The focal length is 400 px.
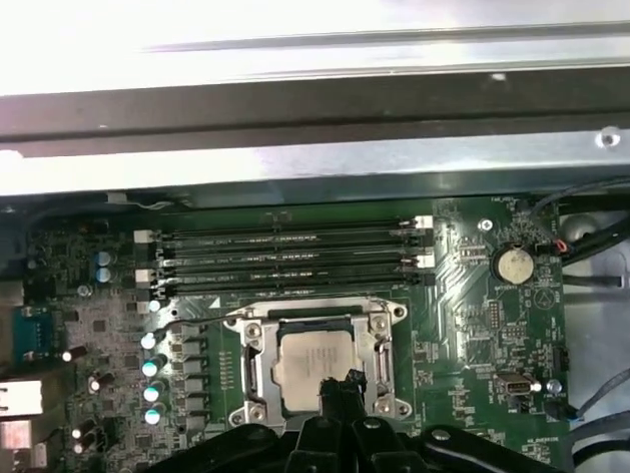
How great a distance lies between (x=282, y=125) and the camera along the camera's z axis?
75 millimetres

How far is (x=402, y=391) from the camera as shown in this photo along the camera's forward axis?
22.6 cm

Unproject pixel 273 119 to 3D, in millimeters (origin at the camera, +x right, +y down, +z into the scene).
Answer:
(-8, -22, 75)

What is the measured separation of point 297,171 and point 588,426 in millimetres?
216

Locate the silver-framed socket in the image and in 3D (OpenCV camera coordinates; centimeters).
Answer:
(254, 362), at (-3.3, 7.0, 22.0)

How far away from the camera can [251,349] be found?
0.222 m

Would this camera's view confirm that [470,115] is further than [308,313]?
No

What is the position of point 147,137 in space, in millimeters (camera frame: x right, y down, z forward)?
(-32, -19, 75)

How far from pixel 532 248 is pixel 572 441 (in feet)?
0.347

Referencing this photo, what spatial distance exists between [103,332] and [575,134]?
238 millimetres

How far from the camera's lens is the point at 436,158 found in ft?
0.249

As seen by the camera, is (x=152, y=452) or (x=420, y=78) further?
(x=152, y=452)

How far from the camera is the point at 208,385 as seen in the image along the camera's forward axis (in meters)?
0.225

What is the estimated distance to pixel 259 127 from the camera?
0.247 ft

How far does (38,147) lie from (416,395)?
0.711 feet

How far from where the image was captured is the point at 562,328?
228 millimetres

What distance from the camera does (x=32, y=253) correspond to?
0.719 ft

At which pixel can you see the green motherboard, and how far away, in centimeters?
[477, 328], 22.7 centimeters

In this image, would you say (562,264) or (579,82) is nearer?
(579,82)
